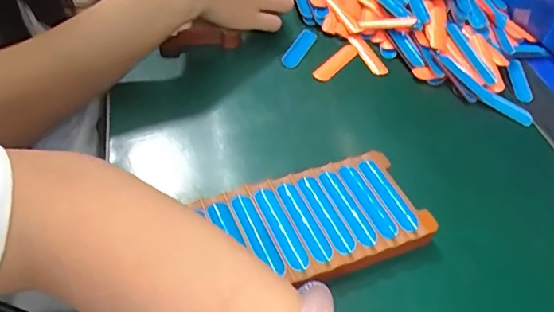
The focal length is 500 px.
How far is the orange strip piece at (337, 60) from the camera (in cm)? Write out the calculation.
Endpoints: (316, 80), (354, 46)
Actual size ≈ 4.6 cm
Apparent size = √((354 - 316)² + (80 - 46)²) = 51 px
Distance = focal length × actual size / apparent size = 500 × 4.6 / 51 = 45.1 cm
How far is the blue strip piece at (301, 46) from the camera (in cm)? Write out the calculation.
Endpoints: (313, 31), (285, 67)
Actual size ≈ 4.3 cm
Apparent size = √((313 - 285)² + (67 - 31)²) = 46 px
Distance = focal length × actual size / apparent size = 500 × 4.3 / 46 = 46.7 cm
